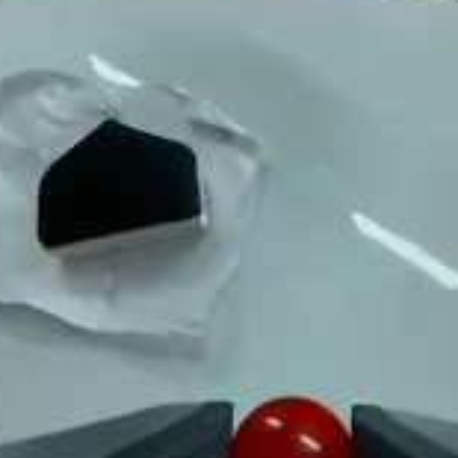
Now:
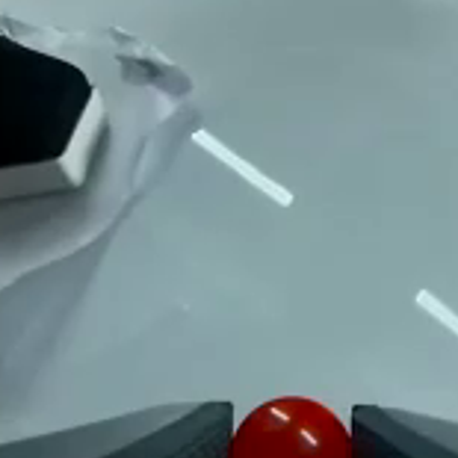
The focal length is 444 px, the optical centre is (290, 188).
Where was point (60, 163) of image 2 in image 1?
[198, 220]
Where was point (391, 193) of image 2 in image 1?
[398, 217]
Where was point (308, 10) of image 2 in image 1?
[313, 66]
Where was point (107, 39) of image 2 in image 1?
[167, 97]
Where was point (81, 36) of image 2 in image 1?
[136, 89]
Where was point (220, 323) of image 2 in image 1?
[325, 301]
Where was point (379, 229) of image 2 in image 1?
[395, 239]
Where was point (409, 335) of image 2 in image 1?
[419, 295]
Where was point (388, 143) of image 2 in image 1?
[391, 183]
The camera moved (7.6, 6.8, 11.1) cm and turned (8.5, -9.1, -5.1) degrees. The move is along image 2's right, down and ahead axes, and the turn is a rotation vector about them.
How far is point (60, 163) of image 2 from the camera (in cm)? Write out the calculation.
In image 1: (198, 220)
Lens distortion: too large to triangulate
Depth by eye ≈ 17.0 cm
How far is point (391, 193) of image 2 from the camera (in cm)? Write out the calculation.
In image 1: (398, 217)
Lens distortion: small
Without the rotation = (398, 217) rotated by (-8.5, 9.1, 5.1) degrees = (474, 301)
Parallax in y = 301 - 193 = 108 px
Pixels from centre = 301 - 188 = 113 px
Depth = (focal length · move down - pixels from centre · move ahead) / parallax = (444 · 6.8 - 113 · 11.1) / 108 = (3019.2 - 1254.3) / 108 = 1764.9 / 108 = 16.3 cm
